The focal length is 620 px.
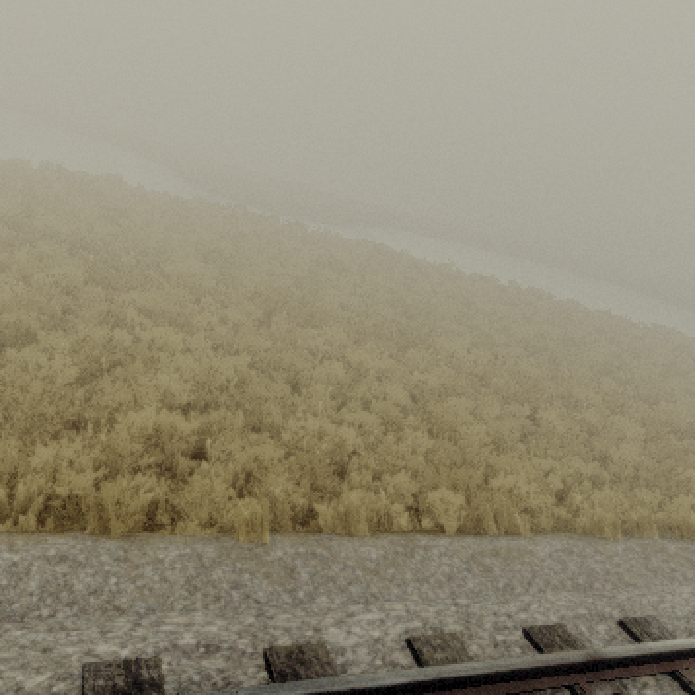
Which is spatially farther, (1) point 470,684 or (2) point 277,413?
(2) point 277,413

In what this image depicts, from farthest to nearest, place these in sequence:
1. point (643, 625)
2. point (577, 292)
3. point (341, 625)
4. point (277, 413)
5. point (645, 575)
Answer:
1. point (577, 292)
2. point (277, 413)
3. point (645, 575)
4. point (643, 625)
5. point (341, 625)

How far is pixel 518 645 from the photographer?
16.3 feet

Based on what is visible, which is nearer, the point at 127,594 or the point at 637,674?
the point at 127,594

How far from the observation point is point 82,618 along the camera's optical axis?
13.8 ft

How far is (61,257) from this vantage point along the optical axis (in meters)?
12.3

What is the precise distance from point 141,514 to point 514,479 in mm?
4530

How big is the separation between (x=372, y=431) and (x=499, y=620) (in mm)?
4205

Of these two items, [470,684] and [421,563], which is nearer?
[470,684]

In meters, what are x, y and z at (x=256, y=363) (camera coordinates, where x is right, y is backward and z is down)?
(-1.54, -10.55, 0.23)

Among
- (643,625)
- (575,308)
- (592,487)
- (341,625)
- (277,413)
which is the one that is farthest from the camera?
(575,308)

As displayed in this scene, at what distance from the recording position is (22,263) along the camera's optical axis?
36.2 ft

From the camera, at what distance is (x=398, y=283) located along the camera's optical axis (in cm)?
2108

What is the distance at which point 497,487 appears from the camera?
8.00 meters

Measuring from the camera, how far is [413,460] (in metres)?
8.09

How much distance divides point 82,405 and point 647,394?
525 inches

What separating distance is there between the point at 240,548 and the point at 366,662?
154cm

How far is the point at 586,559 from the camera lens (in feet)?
22.3

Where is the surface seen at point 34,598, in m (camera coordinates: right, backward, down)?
(-2.08, -4.28, 1.65)

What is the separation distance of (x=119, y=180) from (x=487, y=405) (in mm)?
19215

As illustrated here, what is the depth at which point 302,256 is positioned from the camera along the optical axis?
2022 centimetres
